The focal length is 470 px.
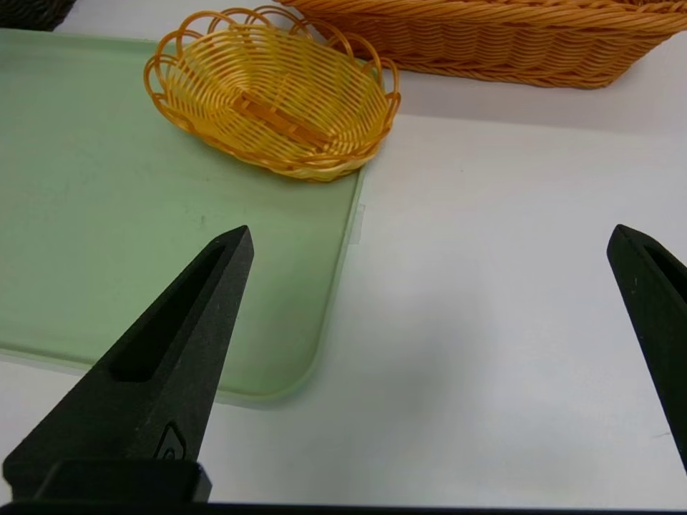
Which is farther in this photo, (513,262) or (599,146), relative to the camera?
(599,146)

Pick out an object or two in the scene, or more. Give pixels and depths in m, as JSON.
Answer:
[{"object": "white table", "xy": [499, 322], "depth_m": 0.275}, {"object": "green tray", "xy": [70, 215], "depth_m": 0.357}]

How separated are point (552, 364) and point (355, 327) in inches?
4.70

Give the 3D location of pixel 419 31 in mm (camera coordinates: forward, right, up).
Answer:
(317, 53, 157)

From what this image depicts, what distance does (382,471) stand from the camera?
0.819 feet

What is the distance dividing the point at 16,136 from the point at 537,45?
1.339 ft

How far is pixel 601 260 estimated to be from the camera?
28.2 cm

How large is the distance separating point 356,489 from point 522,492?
88 millimetres

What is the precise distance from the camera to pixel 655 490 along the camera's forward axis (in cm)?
22.3

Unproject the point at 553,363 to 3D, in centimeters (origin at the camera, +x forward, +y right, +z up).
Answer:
(25.9, 12.3, -6.2)

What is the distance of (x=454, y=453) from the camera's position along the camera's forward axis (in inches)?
9.75

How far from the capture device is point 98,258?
13.27 inches

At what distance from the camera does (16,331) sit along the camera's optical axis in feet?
1.05

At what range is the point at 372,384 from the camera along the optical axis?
0.890ft

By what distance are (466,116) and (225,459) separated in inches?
11.24

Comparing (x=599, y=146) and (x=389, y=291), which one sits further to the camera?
(x=599, y=146)

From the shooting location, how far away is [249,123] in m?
0.35

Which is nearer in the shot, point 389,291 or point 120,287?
point 389,291
